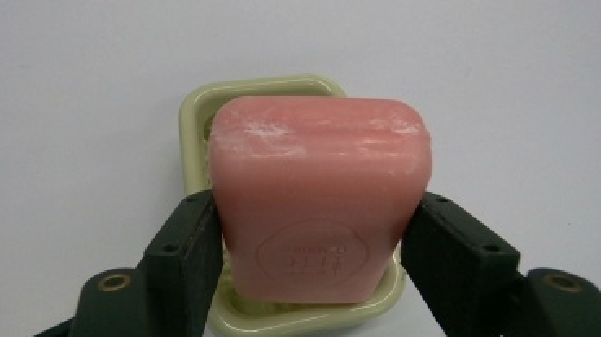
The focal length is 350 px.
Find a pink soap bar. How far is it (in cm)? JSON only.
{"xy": [321, 158], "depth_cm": 7.7}
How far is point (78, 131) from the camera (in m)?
0.194
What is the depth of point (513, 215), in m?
0.194
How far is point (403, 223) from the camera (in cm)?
8.8
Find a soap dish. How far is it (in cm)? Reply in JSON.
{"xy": [253, 323], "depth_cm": 13.1}
